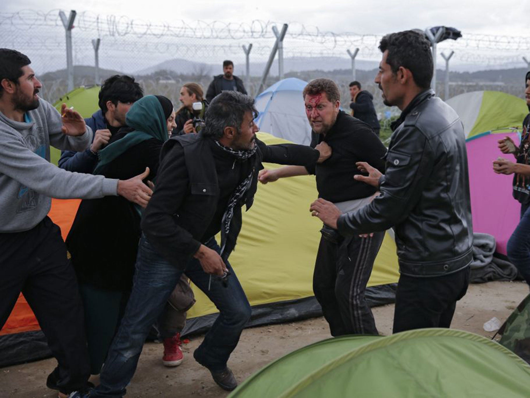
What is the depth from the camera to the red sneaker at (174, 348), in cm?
368.0
